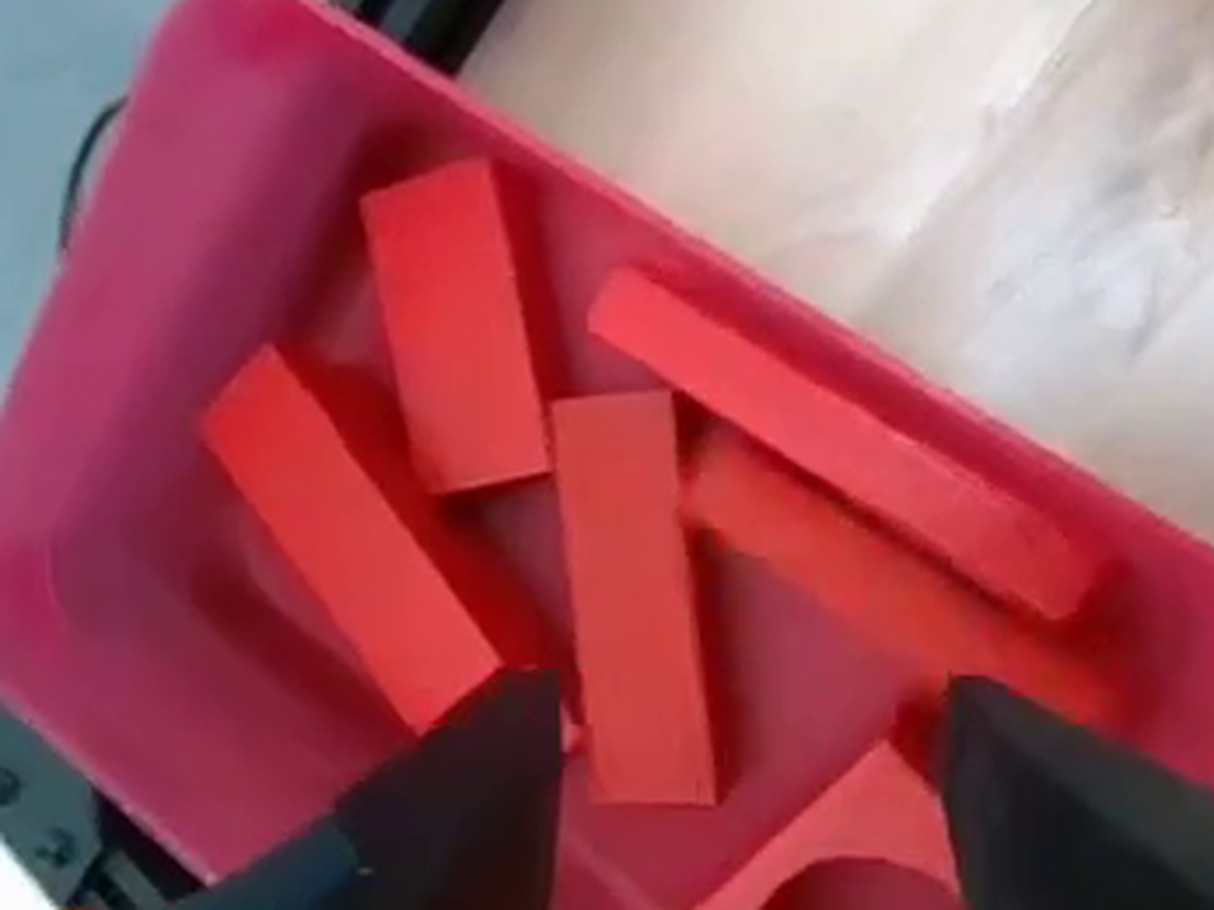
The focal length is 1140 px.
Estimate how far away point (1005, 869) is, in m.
0.090
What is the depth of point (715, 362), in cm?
18.3
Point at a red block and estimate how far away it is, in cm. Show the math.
Position in the image: (617, 589)
Edge pixels: (609, 397), (656, 803)
Size in pixels = √((656 - 609)² + (803 - 397)²) = 409 px
Actual size ≈ 7.2 cm
Distance from the camera = focal length · actual size / size in pixels = 1140 · 7.2 / 409 = 20.1 cm
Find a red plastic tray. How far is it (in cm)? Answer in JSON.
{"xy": [89, 411], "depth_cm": 19.8}
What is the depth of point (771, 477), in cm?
19.4
